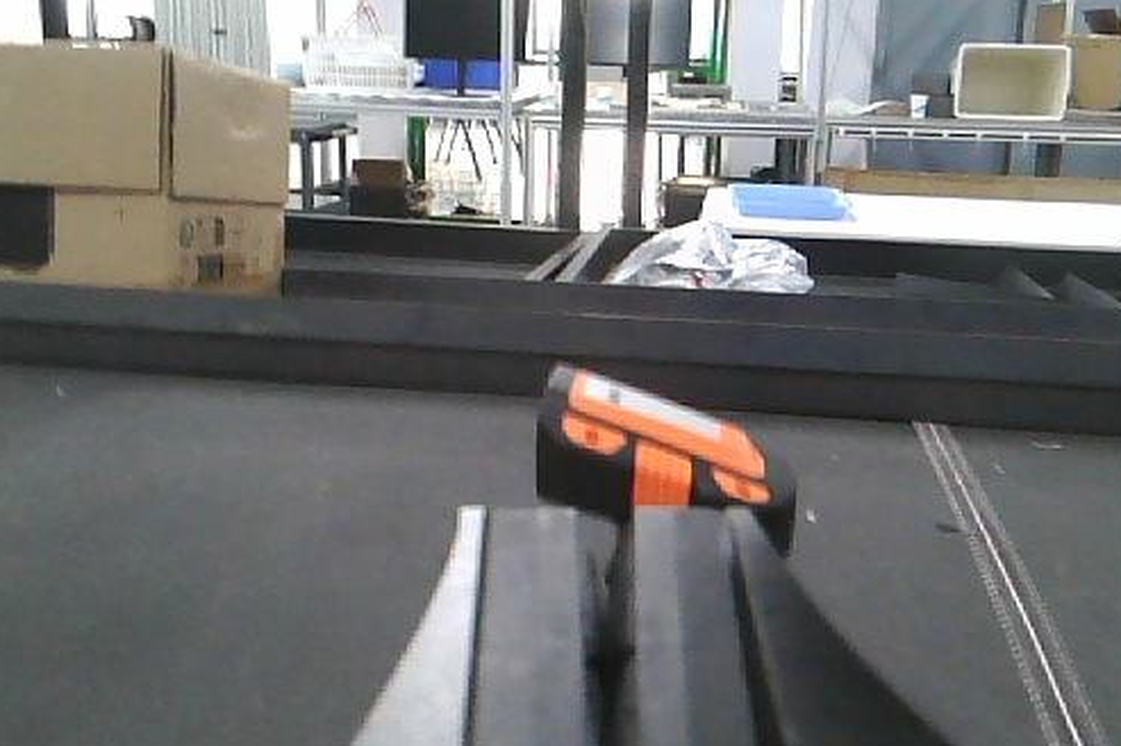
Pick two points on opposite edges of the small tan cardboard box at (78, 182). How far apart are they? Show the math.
True span ≈ 21.5 cm
Endpoints: (74, 281), (85, 49)
Span in the image = √((85 - 74)² + (281 - 49)²) = 232 px
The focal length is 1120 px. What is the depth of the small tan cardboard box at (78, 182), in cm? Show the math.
Distance from the camera = focal length · true span / span in the image = 1120 · 21.5 / 232 = 103.8 cm
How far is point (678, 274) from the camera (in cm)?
168.3
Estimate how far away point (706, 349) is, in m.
0.963
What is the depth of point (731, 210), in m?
2.308
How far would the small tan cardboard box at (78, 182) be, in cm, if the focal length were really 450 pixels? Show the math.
Distance from the camera = focal length · true span / span in the image = 450 · 21.5 / 232 = 41.7 cm
